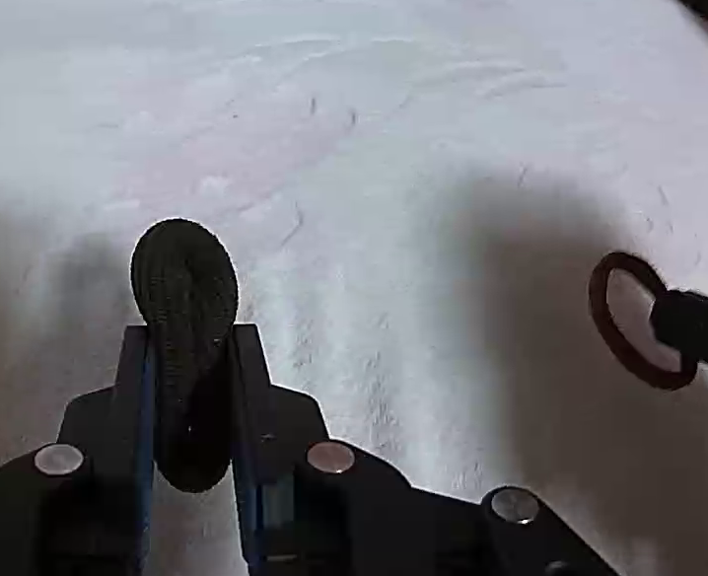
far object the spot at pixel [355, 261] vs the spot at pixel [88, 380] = the spot at pixel [355, 261]
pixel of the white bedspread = [85, 64]
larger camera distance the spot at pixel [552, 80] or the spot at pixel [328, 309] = the spot at pixel [552, 80]
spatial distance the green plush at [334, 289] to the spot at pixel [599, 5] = not in this picture
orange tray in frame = no
